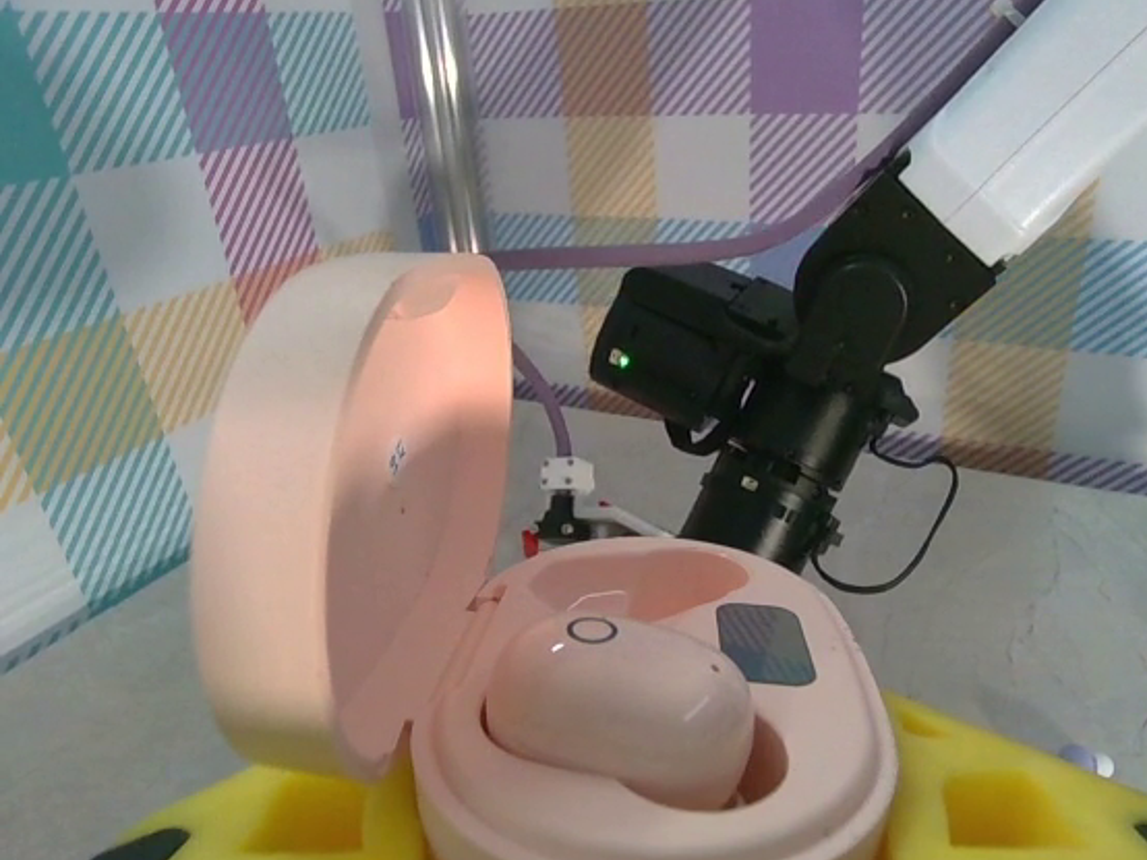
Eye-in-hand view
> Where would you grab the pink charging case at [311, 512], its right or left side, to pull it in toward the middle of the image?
Right
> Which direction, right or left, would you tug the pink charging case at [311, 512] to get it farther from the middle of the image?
Left
